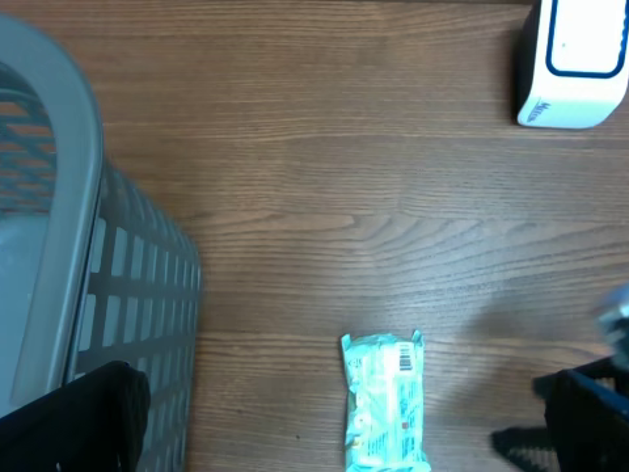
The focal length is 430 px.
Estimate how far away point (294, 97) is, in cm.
46.5
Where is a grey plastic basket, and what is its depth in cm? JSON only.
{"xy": [63, 275], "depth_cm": 15.2}
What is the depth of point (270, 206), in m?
0.44
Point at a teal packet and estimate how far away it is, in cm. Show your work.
Location: (384, 355)
Edge pixels: (348, 405), (422, 401)
Span in the image = sqrt((422 - 348)**2 + (405 - 401)**2) = 74 px
Actual span ~ 6.8 cm
Distance = focal length * actual span / span in the image = 430 * 6.8 / 74 = 39.5 cm
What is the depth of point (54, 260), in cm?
15.2
